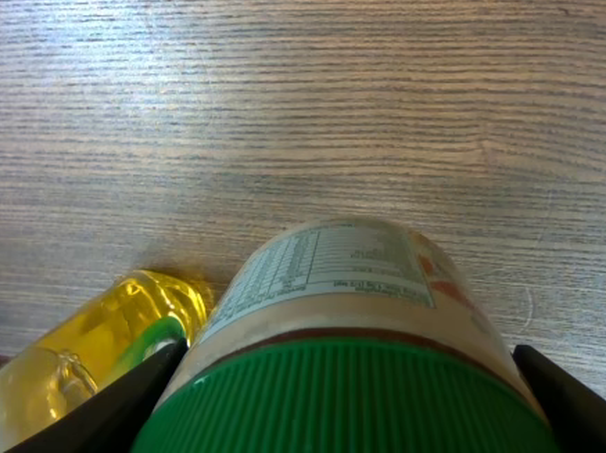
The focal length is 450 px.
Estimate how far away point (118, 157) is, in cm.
18.7
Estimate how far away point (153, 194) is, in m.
0.190
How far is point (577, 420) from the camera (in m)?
0.066
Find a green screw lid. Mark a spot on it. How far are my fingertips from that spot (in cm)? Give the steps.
Where the fingertips would meet: at (349, 368), depth: about 9.5 cm
Green screw lid: at (334, 392), depth: about 5.5 cm
Ahead = object depth - fingertip depth = 5.5 - 9.5 = -4.0 cm
Right of the fingertips: about -0.2 cm
Down from the fingertips: about -1.2 cm
Straight-line distance = sqrt(ahead^2 + right^2 + down^2) = sqrt((-4.0)^2 + (-0.2)^2 + (-1.2)^2) = 4.2 cm
